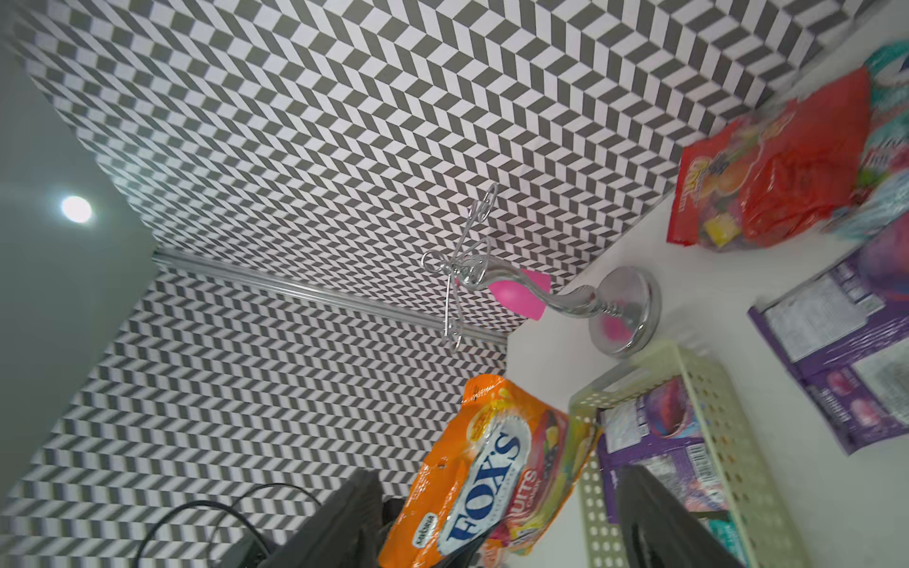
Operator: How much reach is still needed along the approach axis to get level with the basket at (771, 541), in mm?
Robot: 84 mm in the pointing direction.
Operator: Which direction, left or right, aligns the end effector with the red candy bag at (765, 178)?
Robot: Pretty sure it's right.
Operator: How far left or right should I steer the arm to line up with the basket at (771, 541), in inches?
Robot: My estimate is 9.3 in right.
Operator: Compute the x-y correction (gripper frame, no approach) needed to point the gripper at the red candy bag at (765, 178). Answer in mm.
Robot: You'd move 273 mm right and 47 mm up.
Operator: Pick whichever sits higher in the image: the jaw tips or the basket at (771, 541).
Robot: In the image, the jaw tips appear higher than the basket at (771, 541).
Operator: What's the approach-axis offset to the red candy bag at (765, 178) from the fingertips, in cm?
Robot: Around 25.7 cm forward.
